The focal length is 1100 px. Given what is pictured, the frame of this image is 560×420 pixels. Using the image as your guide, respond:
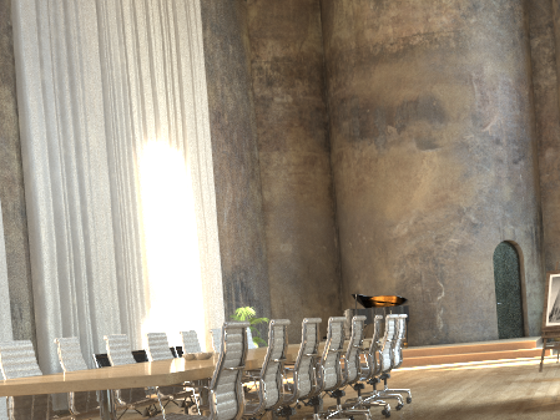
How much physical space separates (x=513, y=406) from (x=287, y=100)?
17.2 m

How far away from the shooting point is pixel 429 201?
25.3 meters

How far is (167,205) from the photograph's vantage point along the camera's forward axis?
65.1 feet

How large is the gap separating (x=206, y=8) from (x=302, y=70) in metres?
4.11

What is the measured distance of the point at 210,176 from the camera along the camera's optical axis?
22509 millimetres

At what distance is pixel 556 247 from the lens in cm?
2633

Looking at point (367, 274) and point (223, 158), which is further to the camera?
point (367, 274)

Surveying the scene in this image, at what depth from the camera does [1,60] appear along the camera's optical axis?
15222mm

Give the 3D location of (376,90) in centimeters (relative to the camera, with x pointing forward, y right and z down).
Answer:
(2604, 223, -272)

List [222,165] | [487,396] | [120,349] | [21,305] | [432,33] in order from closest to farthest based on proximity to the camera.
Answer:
[120,349], [487,396], [21,305], [222,165], [432,33]

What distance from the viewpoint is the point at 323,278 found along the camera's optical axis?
88.8ft

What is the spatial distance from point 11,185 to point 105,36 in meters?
4.11

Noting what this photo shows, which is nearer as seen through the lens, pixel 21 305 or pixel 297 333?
pixel 21 305

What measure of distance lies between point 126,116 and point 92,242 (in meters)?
2.75

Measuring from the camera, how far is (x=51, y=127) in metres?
16.0

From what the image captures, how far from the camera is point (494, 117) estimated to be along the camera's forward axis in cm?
2565

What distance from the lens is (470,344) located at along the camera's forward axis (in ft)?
75.2

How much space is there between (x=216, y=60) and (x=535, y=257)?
8.69m

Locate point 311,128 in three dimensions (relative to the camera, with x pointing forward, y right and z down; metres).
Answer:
(27.44, 0.77, -1.94)

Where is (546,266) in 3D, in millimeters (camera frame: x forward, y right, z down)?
(26365, 6433, 1347)

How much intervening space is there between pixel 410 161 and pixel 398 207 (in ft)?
3.54

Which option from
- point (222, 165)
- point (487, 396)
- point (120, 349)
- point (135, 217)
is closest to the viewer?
point (120, 349)

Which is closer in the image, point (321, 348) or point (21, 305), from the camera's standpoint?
point (321, 348)
